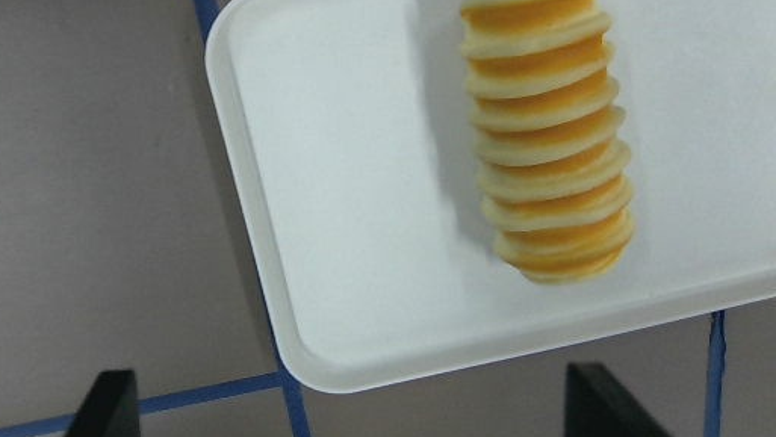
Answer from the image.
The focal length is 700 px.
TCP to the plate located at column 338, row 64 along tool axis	0.17 m
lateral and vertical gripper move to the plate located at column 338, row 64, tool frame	0.01 m right, 0.07 m up
